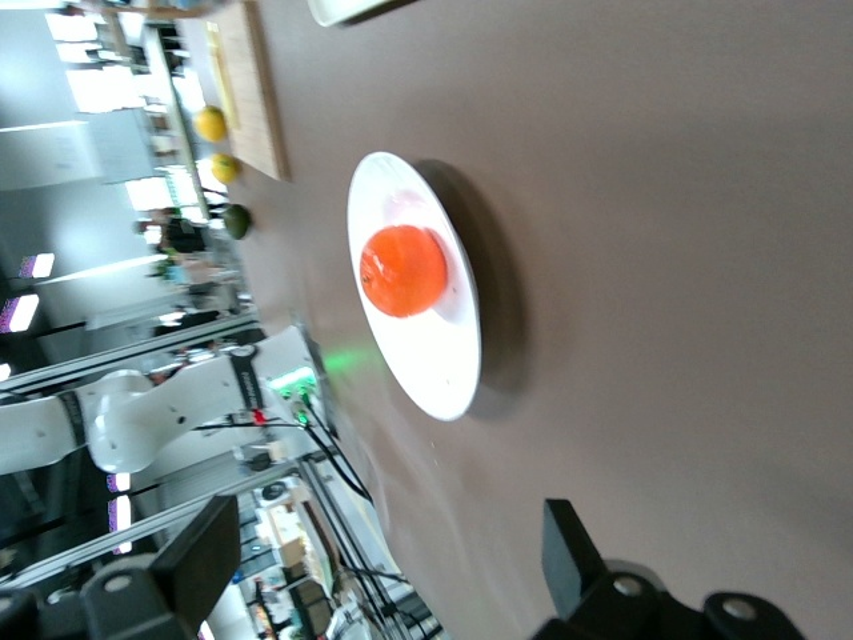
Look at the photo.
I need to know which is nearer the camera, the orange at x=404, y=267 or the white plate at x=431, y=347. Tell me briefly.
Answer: I'd say the orange.
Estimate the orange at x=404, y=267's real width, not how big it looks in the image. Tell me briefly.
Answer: 69 mm, roughly.
